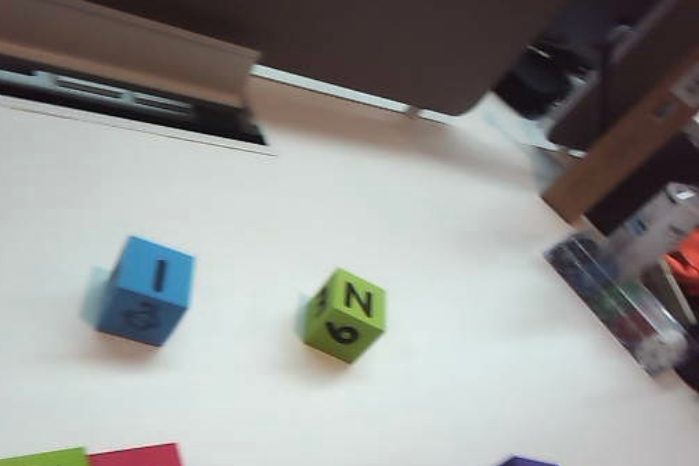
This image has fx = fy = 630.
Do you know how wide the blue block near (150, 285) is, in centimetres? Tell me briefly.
roughly 5.4cm

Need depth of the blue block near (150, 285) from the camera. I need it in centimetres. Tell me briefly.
Approximately 42.1cm.

